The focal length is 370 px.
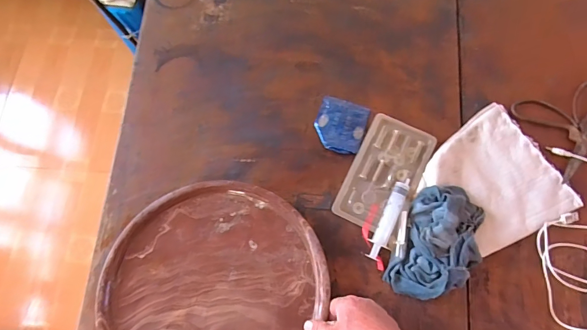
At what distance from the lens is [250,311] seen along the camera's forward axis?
501 mm

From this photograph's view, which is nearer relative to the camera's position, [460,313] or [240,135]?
[460,313]

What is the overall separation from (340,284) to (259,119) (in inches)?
11.22

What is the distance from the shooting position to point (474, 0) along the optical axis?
65.1 cm

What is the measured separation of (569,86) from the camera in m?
0.597

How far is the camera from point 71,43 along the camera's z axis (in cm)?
168.2

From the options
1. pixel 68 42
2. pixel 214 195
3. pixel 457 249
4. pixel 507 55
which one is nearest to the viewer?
pixel 457 249

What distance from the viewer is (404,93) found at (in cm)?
60.9

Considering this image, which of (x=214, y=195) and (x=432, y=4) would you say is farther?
(x=432, y=4)

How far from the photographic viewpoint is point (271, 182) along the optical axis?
1.879ft

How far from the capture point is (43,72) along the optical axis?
1662mm

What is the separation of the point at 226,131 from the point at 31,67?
1515mm

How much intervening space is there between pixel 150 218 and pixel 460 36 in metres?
0.584

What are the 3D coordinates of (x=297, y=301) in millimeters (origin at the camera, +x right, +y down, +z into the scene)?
(6, 186, 505)

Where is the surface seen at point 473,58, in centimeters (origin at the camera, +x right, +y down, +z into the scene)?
(30.7, -18.0, 62.5)

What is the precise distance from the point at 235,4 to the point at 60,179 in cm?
120.2

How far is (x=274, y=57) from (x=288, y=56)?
24 mm

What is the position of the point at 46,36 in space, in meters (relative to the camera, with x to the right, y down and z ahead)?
(-1.082, -0.561, 1.704)

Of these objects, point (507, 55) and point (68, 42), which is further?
point (68, 42)

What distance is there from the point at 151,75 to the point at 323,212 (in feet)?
1.190

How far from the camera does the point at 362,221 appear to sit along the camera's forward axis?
1.785 ft

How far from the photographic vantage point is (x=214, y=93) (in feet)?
2.028

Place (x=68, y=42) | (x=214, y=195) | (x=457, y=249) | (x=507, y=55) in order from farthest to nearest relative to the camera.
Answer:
(x=68, y=42)
(x=507, y=55)
(x=214, y=195)
(x=457, y=249)
